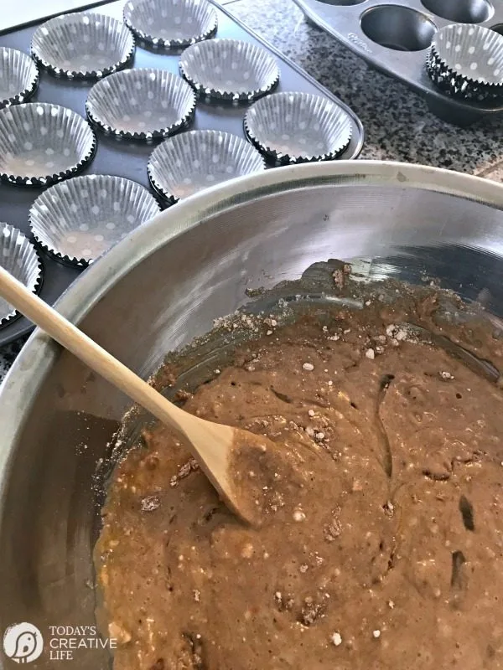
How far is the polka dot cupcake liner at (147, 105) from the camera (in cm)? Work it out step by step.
Opposite edges: (85, 105), (195, 105)
True span ~ 7.8 cm
Apparent span = 195 - 85 = 110 px
Focal length ~ 580 px
Distance = focal length * true span / apparent span = 580 * 7.8 / 110 = 41.1 cm
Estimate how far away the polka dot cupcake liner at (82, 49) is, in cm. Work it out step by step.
Opposite edges: (30, 46), (135, 46)
True span ~ 7.8 cm
Apparent span = 135 - 30 = 105 px
Distance = focal length * true span / apparent span = 580 * 7.8 / 105 = 43.1 cm
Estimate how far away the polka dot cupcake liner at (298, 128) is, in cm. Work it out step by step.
Opposite edges: (244, 128), (352, 128)
True span ~ 7.7 cm
Apparent span = 352 - 244 = 108 px
Distance = focal length * true span / apparent span = 580 * 7.7 / 108 = 41.4 cm
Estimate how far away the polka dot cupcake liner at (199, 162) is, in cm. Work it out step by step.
Opposite edges: (151, 186), (255, 147)
True span ~ 7.4 cm
Apparent span = sqrt((255 - 151)**2 + (186 - 147)**2) = 111 px
Distance = focal length * true span / apparent span = 580 * 7.4 / 111 = 38.7 cm
